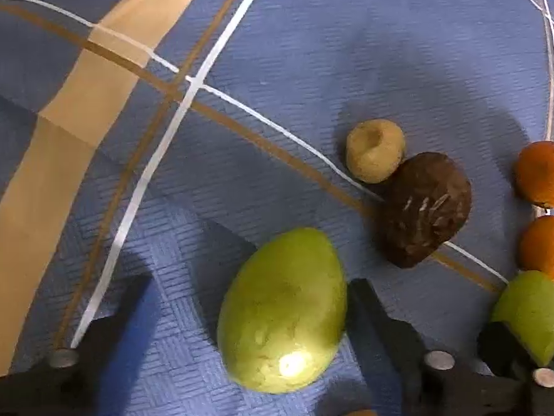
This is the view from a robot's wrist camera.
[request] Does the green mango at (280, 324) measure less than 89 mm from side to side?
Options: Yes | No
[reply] Yes
